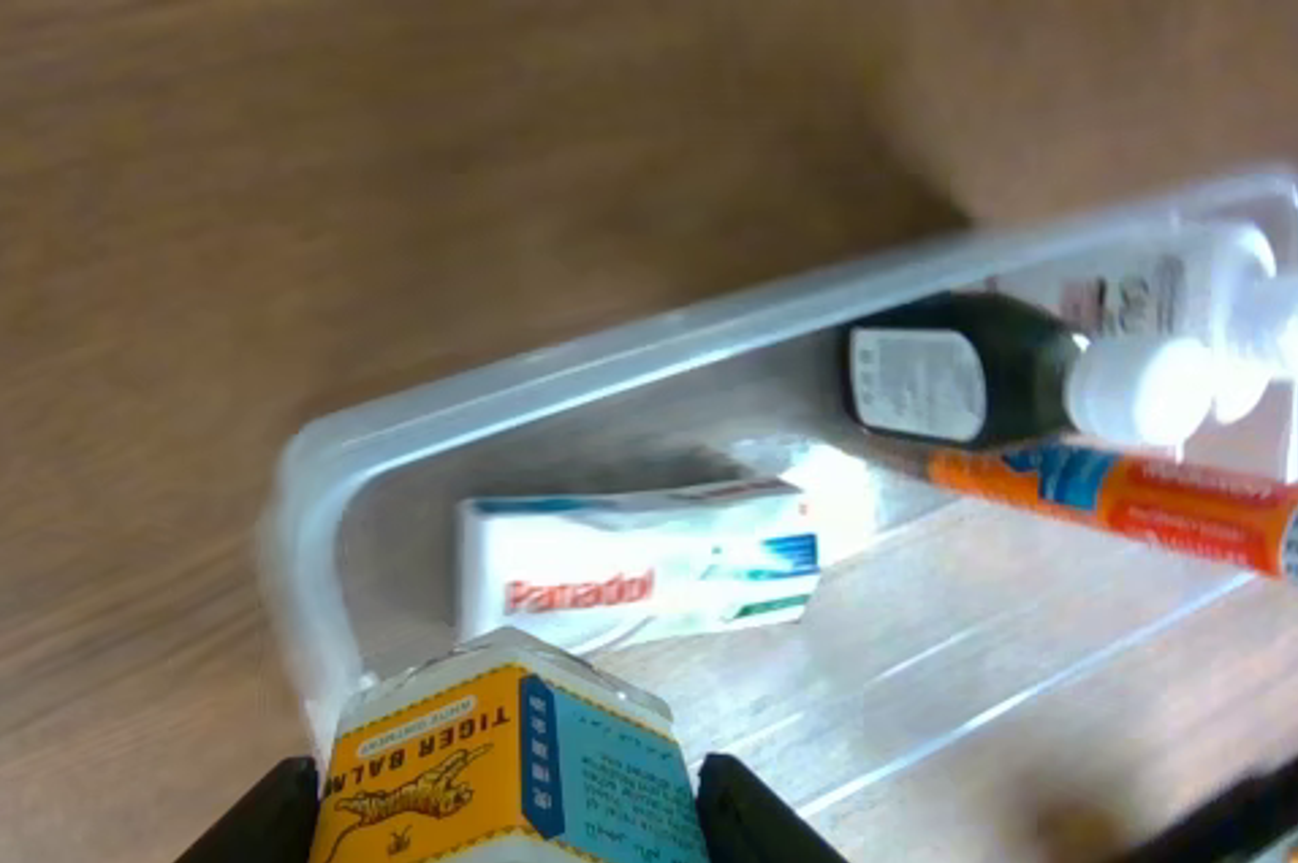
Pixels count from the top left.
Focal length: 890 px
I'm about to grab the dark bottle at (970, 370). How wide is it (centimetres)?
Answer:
My estimate is 4.0 cm.
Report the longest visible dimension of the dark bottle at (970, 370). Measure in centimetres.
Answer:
around 11.0 cm
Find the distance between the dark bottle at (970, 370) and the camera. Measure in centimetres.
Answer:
About 27.0 cm from the camera.
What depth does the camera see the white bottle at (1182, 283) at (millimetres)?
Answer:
I'd say 262 mm.
